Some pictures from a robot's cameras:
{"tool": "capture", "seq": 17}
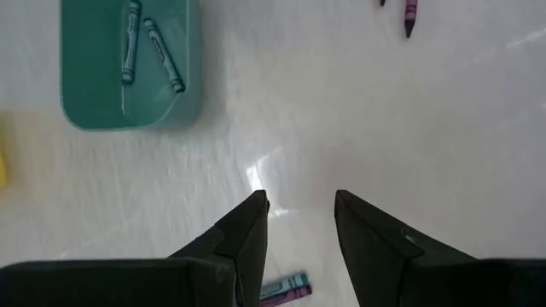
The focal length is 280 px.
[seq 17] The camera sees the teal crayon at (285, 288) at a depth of 231 millimetres.
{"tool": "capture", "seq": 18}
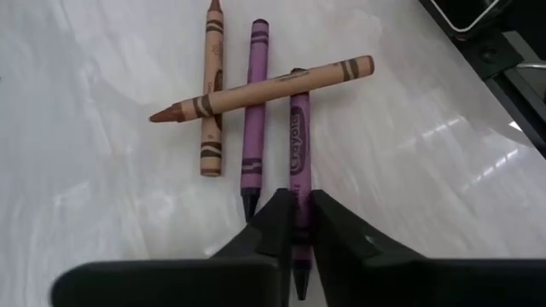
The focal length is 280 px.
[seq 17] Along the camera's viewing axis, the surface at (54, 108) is 302 millimetres out.
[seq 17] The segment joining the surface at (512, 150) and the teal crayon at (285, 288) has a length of 208 millimetres.
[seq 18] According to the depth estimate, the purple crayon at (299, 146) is 102 millimetres from the camera.
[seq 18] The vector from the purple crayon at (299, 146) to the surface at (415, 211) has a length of 49 millimetres.
